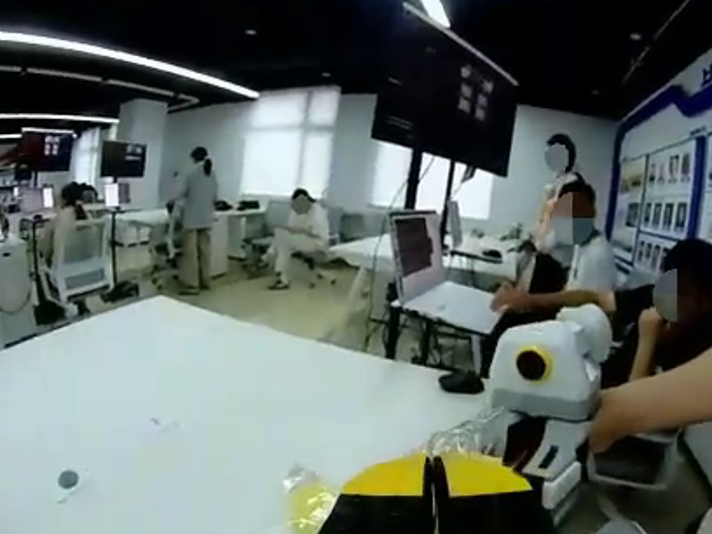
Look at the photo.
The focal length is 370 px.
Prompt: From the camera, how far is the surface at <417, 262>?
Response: Looks like 105.6 cm.

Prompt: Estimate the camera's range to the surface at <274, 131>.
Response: The surface at <274, 131> sits about 550.0 cm away.

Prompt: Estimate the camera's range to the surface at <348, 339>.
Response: About 292.6 cm from the camera.

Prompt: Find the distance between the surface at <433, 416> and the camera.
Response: Roughly 64.6 cm from the viewpoint.

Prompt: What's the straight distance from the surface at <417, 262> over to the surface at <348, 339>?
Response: Estimated: 197.5 cm.

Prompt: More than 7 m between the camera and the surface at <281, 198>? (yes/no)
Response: no

